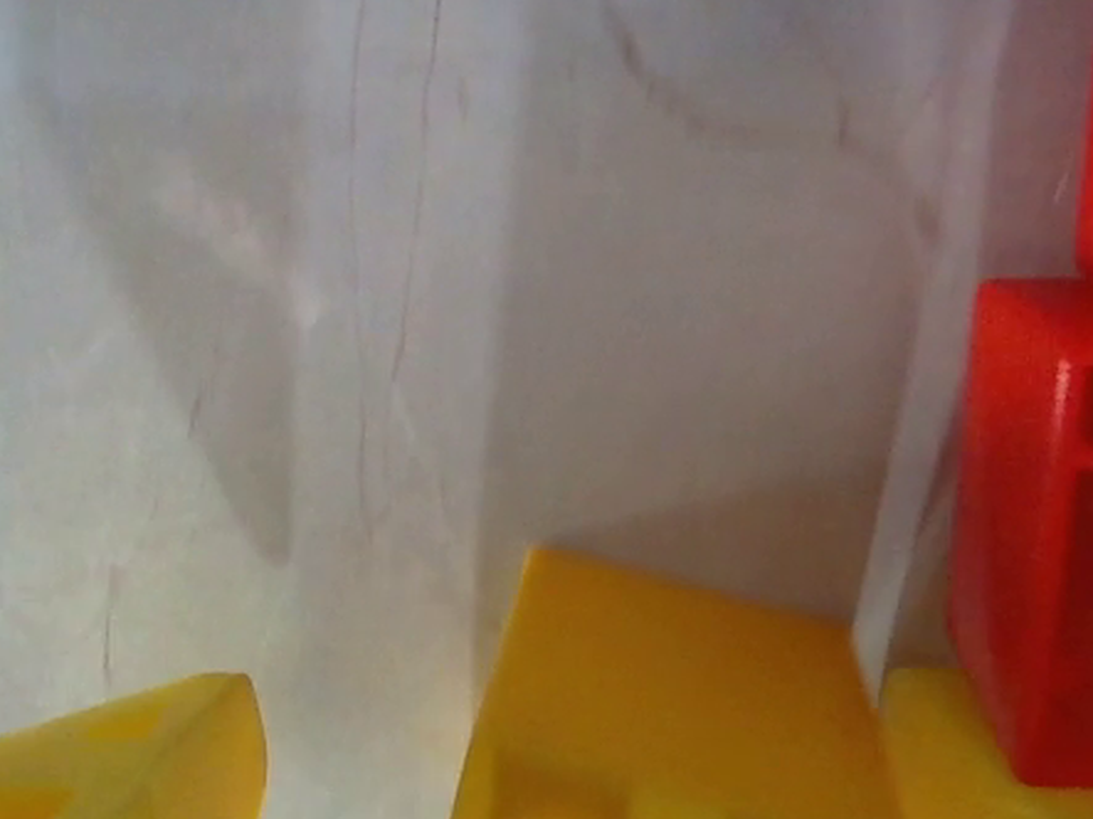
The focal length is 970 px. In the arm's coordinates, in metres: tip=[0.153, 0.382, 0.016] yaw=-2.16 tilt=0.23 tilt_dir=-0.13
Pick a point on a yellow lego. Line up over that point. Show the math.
Yellow lego: pixel (674, 773)
Spot straight below the gripper: (570, 697)
Error right in the picture ~ 0.010 m
Error up in the picture ~ 0.012 m (measured parallel to the ground, though from here the point appears below the landing spot)
Picture right, in the arm's axes = (cos(yaw), sin(yaw)) = (cos(-2.16), sin(-2.16)) = (-0.556, -0.831)
Picture up, in the arm's axes = (-sin(yaw), cos(yaw)) = (0.831, -0.556)
Move = error right * picture right + error up * picture up = 0.010 * (-0.556, -0.831) + 0.012 * (0.831, -0.556) = (0.004, -0.015) m
New position = tip + move = (0.153, 0.382) + (0.004, -0.015) = (0.157, 0.367) m
Length of the move = sqrt(0.004**2 + (-0.015)**2) = 0.016 m
Lined up before the move (within 0.02 m)? 0.016 < 0.02, so yes
